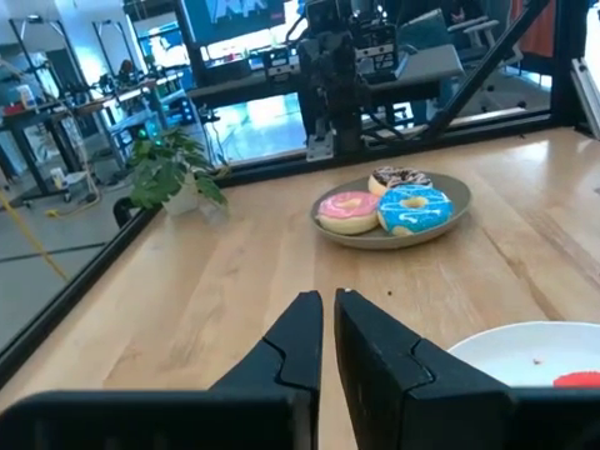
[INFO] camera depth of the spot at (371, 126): 75 cm
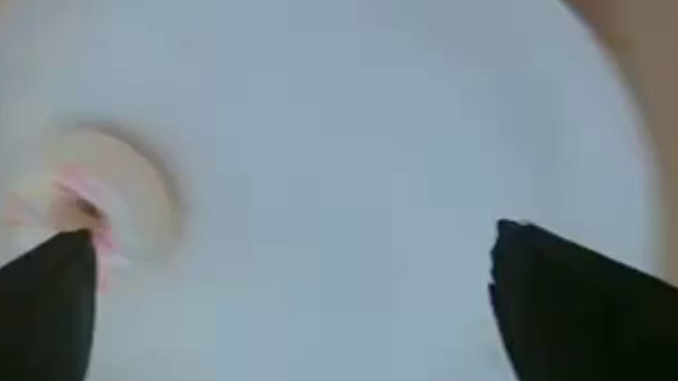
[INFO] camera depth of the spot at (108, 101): 19 cm
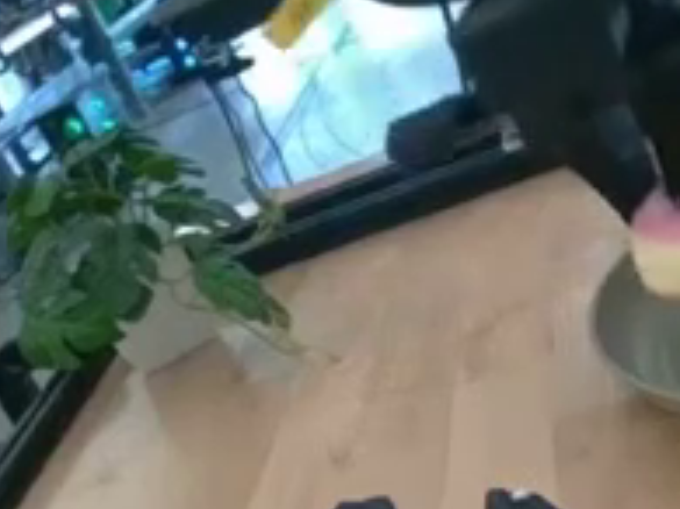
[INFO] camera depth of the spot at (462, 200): 72 cm
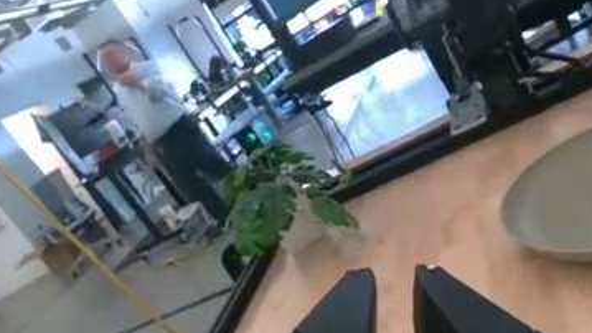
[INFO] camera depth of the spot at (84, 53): 430 cm
